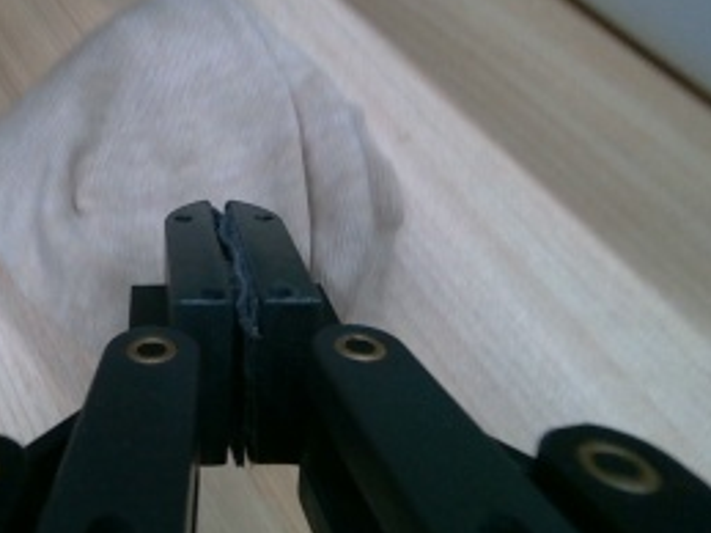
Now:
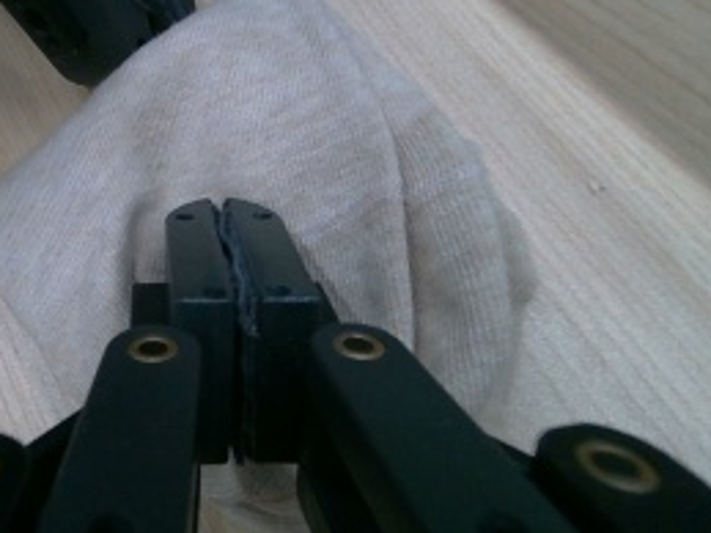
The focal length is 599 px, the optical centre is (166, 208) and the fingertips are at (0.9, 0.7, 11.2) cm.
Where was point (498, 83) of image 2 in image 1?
[334, 57]
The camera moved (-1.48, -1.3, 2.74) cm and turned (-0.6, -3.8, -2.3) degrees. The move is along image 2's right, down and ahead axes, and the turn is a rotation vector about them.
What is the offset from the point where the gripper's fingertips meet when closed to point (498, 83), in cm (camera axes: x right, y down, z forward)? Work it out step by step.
In image 1: (334, 57)
Lens distortion: small
Corrected for the turn = (334, 57) rotated by (0.6, 3.8, 2.3) degrees = (385, 55)
Disparity in x = 385 - 498 = -113 px
Pixels from centre = 385 - 166 = 219 px
Depth = (focal length * move right - pixels from centre * move ahead) / disparity = (599 * (-1.48) - 219 * 2.74) / (-113) = (-886.52 - 600.06) / (-113) = -1486.58 / (-113) = 13.2 cm
Right of the camera = (x - centre x) * depth / focal length = (498 - 166) * 13.2 / 599 = 7.3 cm
Down from the camera = (y - centre y) * depth / focal length = (83 - 208) * 13.2 / 599 = -2.8 cm
Offset = (right, down, depth) - fingertips = (7.3, -2.8, 13.2) - (0.9, 0.7, 11.2) = (6.4, -3.5, 2.0) cm
Is that point where the fingertips would close? no
